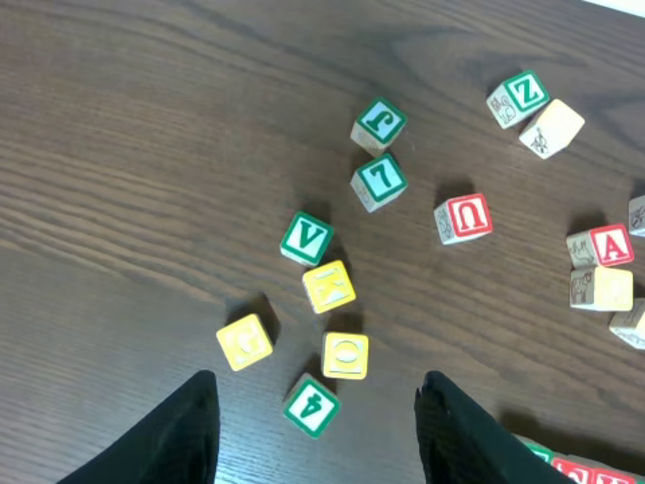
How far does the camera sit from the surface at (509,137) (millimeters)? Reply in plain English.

From where the picture was taken, the surface at (509,137) is about 373 mm away.

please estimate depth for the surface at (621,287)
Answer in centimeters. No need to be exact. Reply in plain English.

The surface at (621,287) sits 33 cm from the camera.

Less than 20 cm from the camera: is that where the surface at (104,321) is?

no

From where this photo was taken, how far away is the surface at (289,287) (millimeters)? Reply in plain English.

Looking through the camera, the surface at (289,287) is about 336 mm away.

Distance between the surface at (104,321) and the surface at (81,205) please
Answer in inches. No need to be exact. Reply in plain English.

The distance separating the surface at (104,321) and the surface at (81,205) is roughly 4 in.

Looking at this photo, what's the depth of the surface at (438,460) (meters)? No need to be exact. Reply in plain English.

In camera coordinates, the surface at (438,460) has a depth of 0.08 m.

